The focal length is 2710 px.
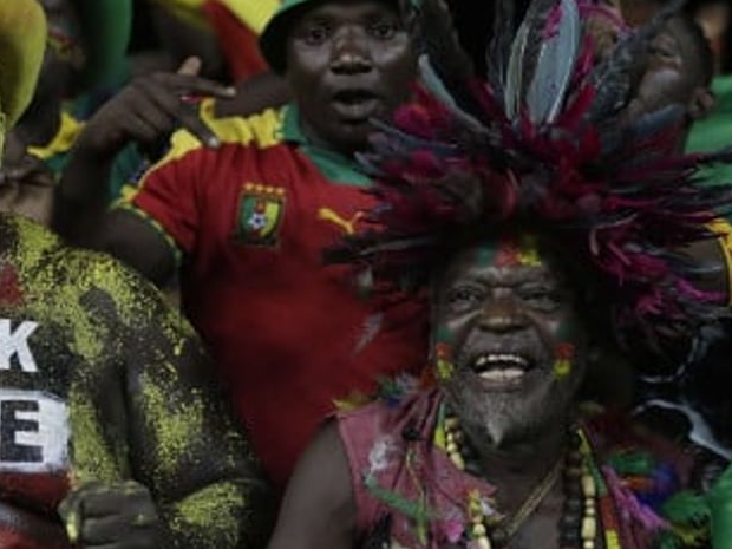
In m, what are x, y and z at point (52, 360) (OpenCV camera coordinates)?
(-0.58, 0.16, 5.00)

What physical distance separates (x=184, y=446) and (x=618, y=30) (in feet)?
4.79

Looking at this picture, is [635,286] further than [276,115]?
No

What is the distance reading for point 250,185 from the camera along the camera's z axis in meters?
5.74

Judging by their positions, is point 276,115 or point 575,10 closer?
point 575,10

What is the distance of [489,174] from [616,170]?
0.24 meters

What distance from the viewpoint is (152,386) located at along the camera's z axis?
199 inches

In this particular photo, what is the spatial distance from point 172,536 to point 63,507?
26cm

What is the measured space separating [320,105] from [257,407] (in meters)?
0.67

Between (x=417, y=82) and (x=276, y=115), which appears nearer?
(x=417, y=82)

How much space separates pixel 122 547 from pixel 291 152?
142 centimetres

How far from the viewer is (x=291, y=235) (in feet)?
18.7

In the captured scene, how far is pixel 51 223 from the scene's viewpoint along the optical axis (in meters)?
5.69

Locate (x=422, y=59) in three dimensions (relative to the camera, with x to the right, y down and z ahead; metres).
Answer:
(0.10, -0.40, 5.06)

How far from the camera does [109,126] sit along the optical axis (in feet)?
18.1

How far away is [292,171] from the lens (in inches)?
228

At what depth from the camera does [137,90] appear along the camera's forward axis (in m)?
5.52

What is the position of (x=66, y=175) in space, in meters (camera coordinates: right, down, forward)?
(-0.62, -0.20, 5.64)

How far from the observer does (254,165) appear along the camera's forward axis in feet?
19.0

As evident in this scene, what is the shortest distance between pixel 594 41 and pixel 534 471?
3.49 ft

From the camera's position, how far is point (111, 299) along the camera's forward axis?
509 centimetres
